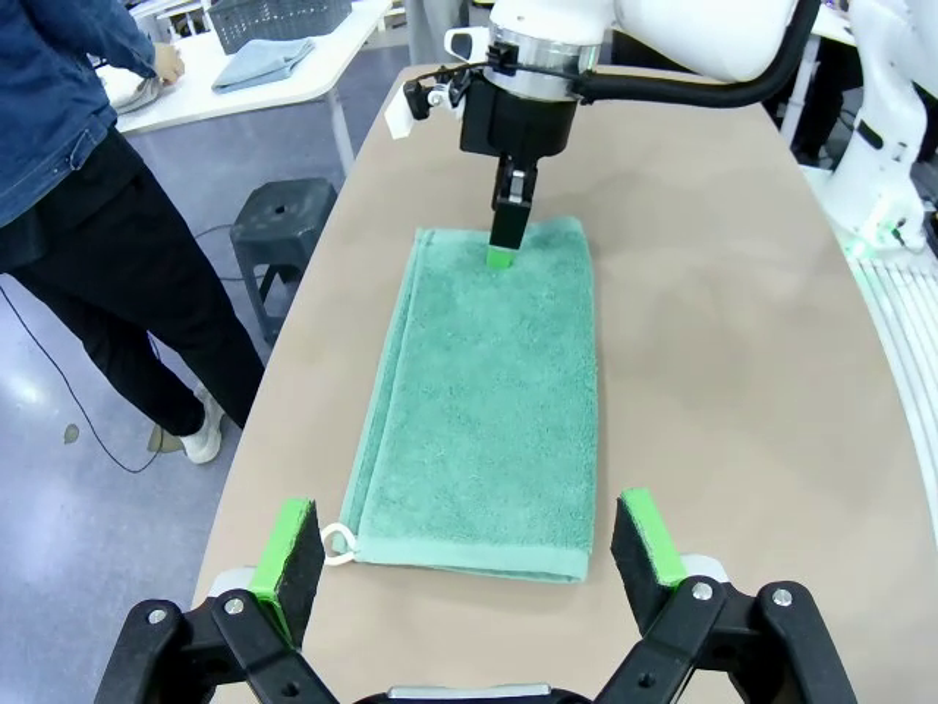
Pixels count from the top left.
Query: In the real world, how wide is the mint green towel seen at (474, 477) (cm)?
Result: 18.1 centimetres
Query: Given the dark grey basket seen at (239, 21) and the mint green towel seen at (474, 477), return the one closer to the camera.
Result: the mint green towel
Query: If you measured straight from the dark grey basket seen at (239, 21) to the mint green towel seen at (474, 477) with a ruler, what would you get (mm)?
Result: 1138 millimetres
